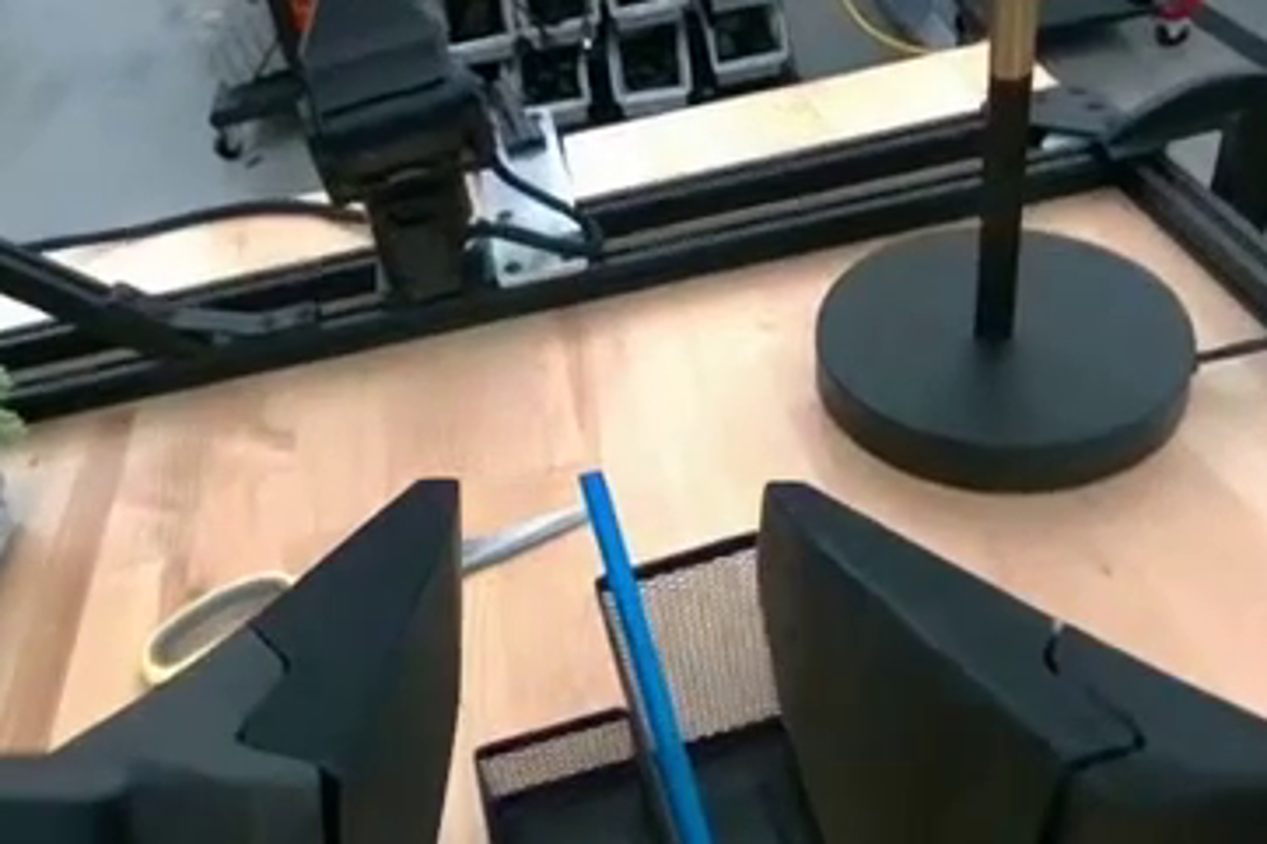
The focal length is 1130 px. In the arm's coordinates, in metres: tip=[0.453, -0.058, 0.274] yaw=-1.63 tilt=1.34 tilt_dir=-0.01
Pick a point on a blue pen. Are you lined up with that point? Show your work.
Blue pen: at (659, 691)
Spot straight below the gripper: below the image
Gap right in the image ~ -0.005 m
Gap up in the image ~ 0.125 m
Image right, in the arm's axes = (cos(yaw), sin(yaw)) = (cos(-1.63), sin(-1.63)) = (-0.059, -0.998)
Image up, in the arm's axes = (-sin(yaw), cos(yaw)) = (0.998, -0.059)
Move = gap right * image right + gap up * image up = -0.005 * (-0.059, -0.998) + 0.125 * (0.998, -0.059) = (0.125, -0.002) m
Target = tip + move = (0.453, -0.058) + (0.125, -0.002) = (0.578, -0.060) m
Distance to move = sqrt(0.125**2 + (-0.002)**2) = 0.125 m
Lined up (within 0.02 m)? 0.125 >= 0.02, so no
